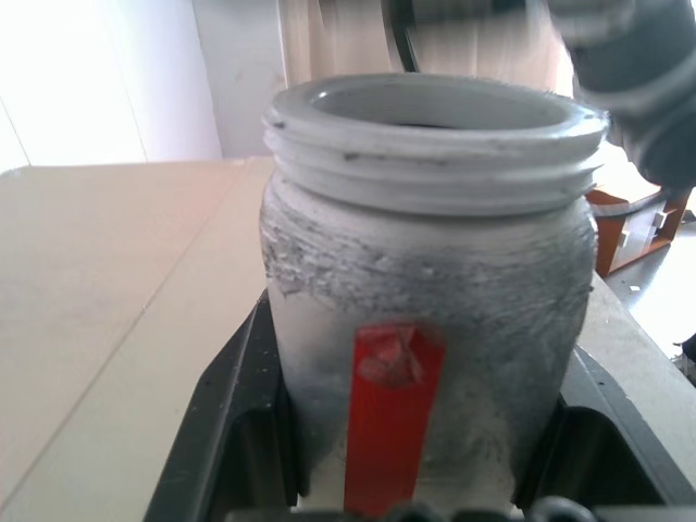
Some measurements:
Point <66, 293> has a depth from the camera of 38.3 cm.
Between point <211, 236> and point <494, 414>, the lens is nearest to point <494, 414>.
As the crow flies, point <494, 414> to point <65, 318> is 38.8 cm.
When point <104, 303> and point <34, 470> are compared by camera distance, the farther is point <104, 303>.
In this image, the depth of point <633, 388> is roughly 25.8 cm.
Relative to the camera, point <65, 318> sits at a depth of 35.1 cm.
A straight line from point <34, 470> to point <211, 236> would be 27.6 cm long.
